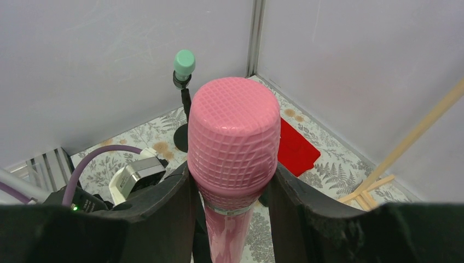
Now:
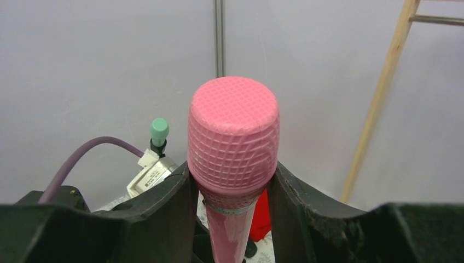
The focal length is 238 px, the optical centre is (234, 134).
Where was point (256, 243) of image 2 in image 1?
hidden
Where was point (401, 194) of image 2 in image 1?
[446, 170]
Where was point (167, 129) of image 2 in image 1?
[193, 64]
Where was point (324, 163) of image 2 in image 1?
[363, 119]
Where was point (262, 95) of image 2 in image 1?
moved
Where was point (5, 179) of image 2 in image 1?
[24, 98]
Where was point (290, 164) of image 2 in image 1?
[323, 112]
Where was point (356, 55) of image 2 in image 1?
out of view
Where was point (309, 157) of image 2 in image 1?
[348, 110]
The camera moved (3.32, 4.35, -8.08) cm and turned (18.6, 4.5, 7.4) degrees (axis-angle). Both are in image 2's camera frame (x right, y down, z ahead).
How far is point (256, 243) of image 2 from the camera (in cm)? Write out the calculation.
In image 1: hidden, so can't triangulate
Estimated depth ≈ 64.3 cm
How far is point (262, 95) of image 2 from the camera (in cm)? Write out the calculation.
In image 1: it moved, so can't triangulate
Estimated depth ≈ 10.1 cm
